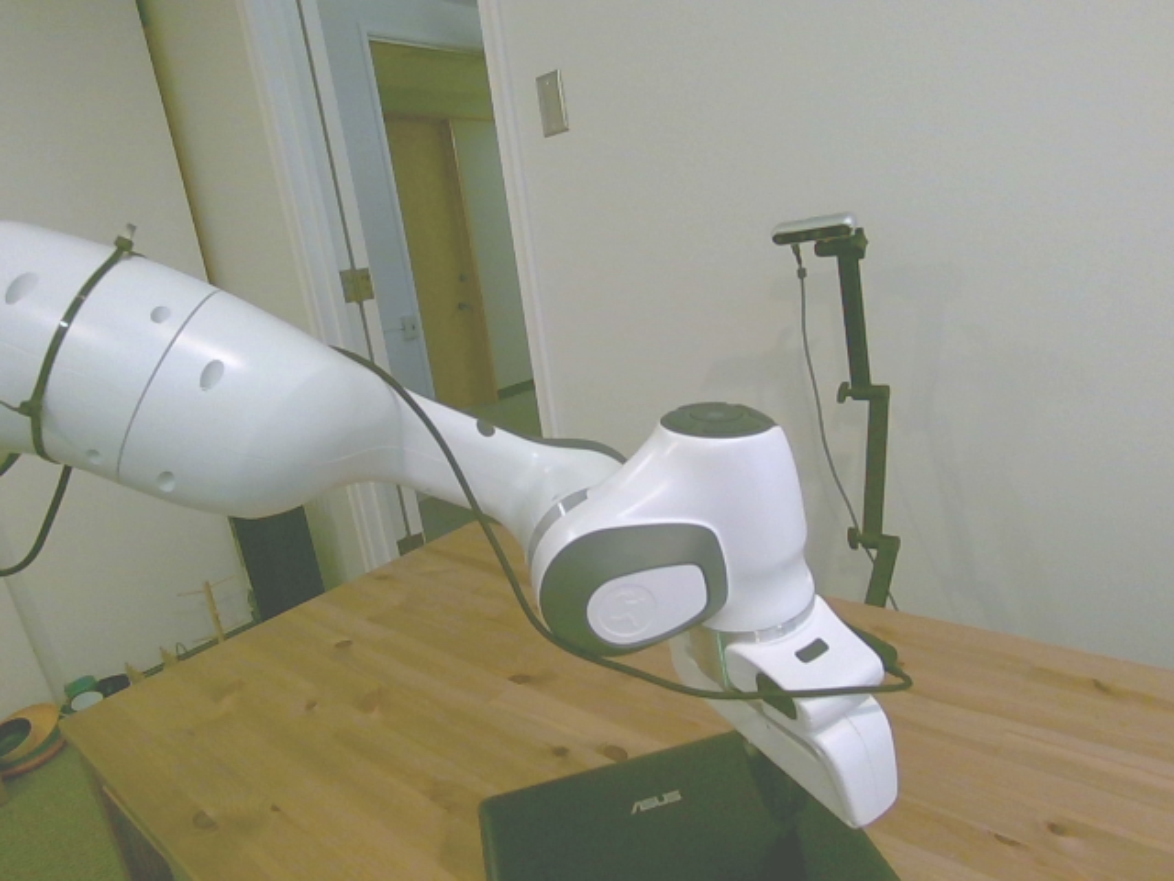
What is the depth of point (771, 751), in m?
0.489
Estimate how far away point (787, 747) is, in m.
0.467
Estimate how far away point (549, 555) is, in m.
0.406
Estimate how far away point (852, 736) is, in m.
0.413
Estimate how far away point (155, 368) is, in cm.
32.1
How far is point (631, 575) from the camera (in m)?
0.393
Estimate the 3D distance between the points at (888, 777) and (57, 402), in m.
0.476
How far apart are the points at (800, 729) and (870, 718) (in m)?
0.041
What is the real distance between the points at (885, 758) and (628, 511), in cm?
21.1
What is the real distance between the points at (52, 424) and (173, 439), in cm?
5.3
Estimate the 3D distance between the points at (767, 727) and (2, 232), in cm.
50.6
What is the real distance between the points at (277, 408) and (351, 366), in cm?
6.2
